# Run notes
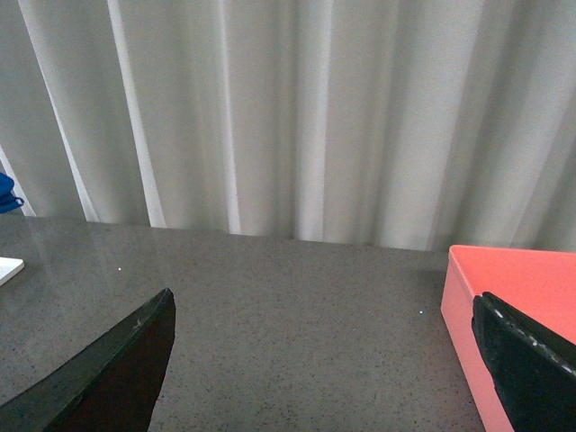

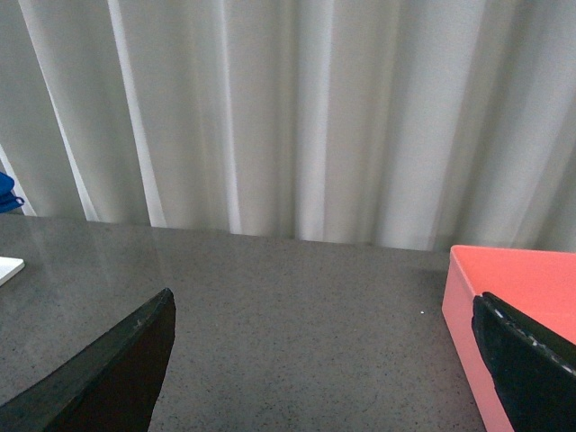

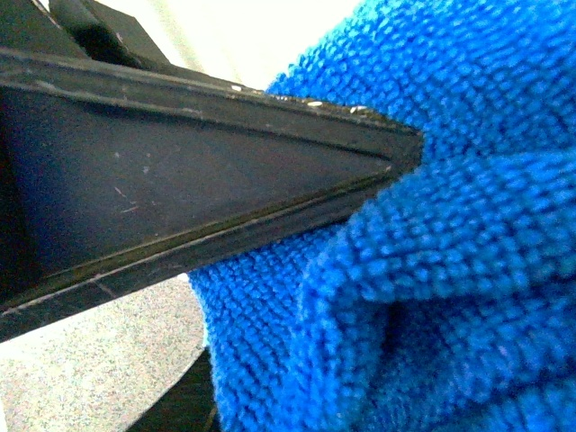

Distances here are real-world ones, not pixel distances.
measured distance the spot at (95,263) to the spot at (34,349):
60.3 centimetres
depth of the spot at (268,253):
6.9 centimetres
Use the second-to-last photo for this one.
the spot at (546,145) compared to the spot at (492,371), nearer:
The spot at (492,371)
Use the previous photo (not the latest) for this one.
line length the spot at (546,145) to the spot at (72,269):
77.6 centimetres
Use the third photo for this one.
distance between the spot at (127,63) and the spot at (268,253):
5.3 centimetres
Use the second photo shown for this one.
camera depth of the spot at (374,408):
38.3 centimetres
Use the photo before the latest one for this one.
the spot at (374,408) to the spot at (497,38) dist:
51.7 centimetres
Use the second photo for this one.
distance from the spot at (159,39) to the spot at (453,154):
49.7 centimetres
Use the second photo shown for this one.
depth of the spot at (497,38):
50.2 centimetres
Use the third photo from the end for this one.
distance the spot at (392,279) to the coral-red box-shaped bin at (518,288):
17.8 centimetres
